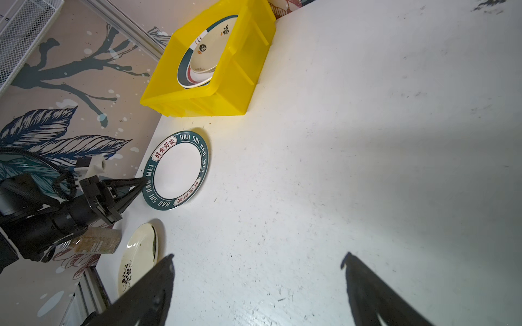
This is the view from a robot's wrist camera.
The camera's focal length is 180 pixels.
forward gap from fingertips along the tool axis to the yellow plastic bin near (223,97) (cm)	28
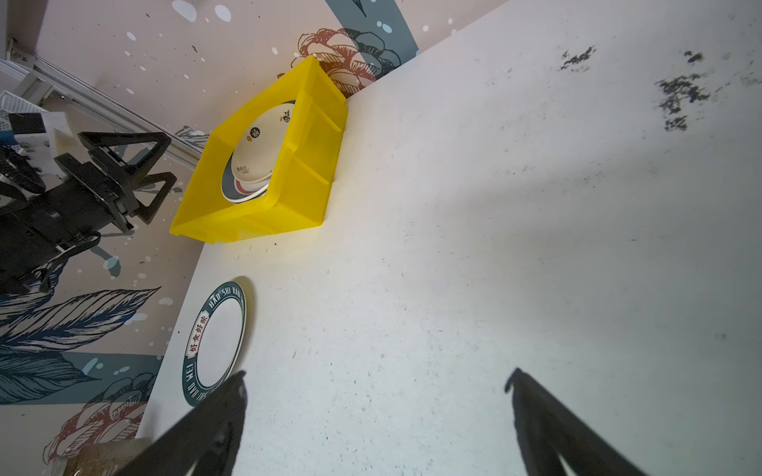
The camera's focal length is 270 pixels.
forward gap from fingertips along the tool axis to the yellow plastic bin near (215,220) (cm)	32
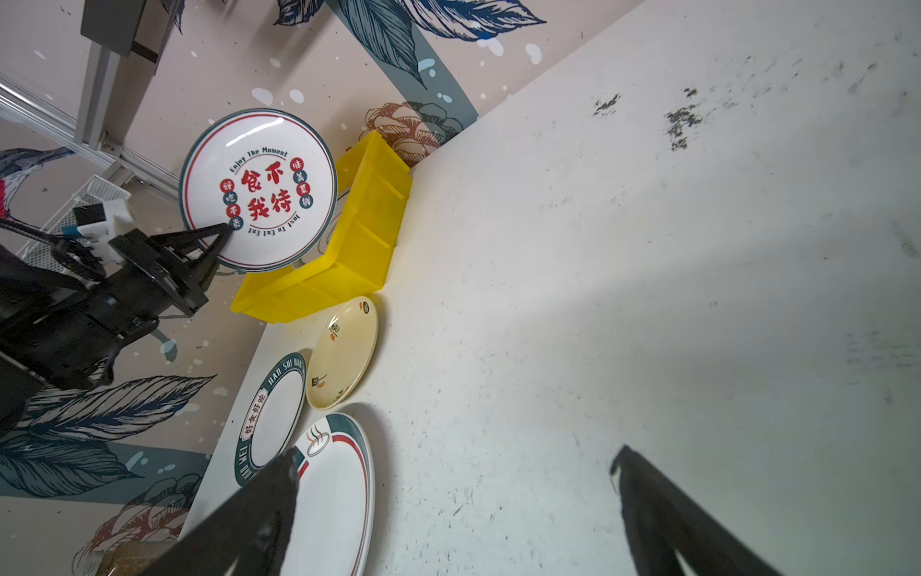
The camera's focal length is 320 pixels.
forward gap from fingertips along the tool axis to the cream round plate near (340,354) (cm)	31
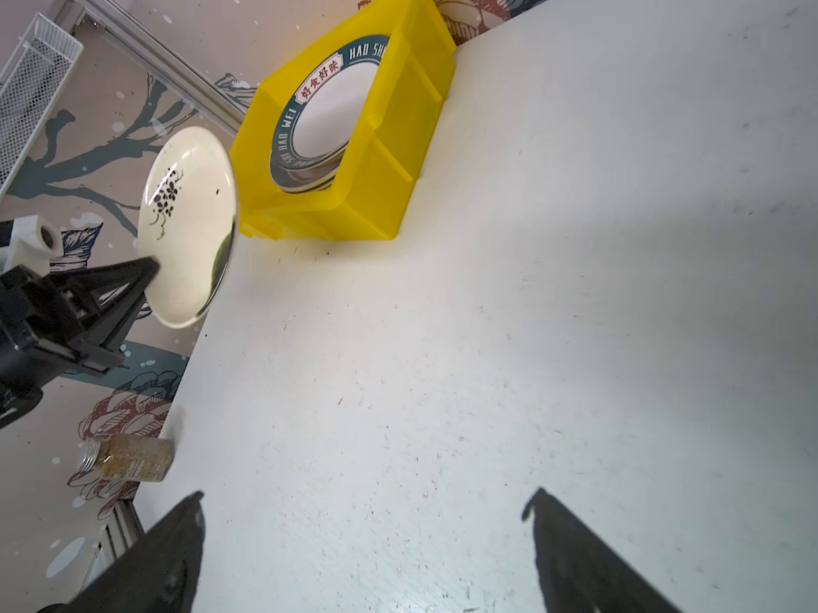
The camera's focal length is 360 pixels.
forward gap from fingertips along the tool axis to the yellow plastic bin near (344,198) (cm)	27
